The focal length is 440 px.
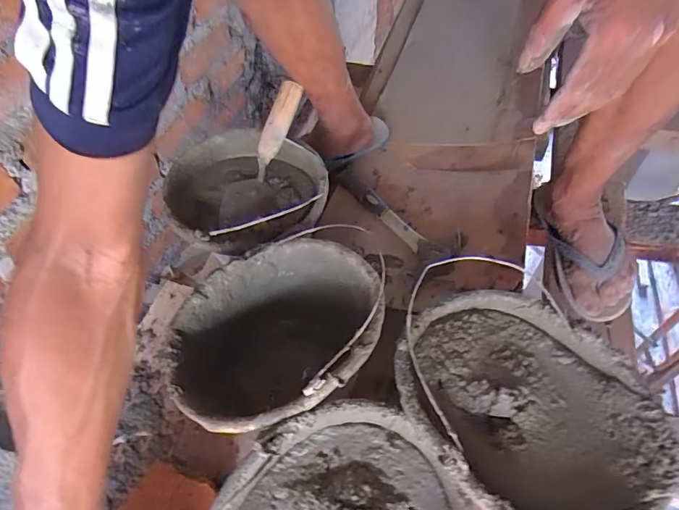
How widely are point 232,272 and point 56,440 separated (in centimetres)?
27.9

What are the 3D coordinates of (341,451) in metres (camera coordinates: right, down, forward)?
(0.002, 0.208, 0.462)

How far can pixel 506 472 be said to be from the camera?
418mm

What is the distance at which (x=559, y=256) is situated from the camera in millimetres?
697

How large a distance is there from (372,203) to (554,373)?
39.3cm

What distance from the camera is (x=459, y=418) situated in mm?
461

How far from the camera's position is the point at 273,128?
2.214 feet

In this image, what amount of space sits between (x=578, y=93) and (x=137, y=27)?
286mm

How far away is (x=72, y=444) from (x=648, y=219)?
0.99 meters

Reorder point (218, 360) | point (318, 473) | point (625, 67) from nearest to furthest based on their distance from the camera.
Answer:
point (625, 67) < point (318, 473) < point (218, 360)

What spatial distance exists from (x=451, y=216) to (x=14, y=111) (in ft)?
2.07

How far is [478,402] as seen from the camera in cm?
45.6

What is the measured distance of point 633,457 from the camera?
0.40 m

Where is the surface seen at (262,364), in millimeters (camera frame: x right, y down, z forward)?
(-117, 166, 666)

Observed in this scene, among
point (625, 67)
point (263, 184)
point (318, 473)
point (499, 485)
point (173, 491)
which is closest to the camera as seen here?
point (625, 67)

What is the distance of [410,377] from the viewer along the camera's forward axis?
467mm

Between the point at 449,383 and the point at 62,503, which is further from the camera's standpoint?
the point at 449,383

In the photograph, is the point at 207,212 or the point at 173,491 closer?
the point at 173,491

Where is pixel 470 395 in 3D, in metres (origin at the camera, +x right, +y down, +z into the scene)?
(0.139, 0.149, 0.461)

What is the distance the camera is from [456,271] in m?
0.63

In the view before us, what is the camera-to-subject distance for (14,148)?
0.57 meters

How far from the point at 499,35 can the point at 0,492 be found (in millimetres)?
1271

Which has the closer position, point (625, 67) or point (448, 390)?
point (625, 67)
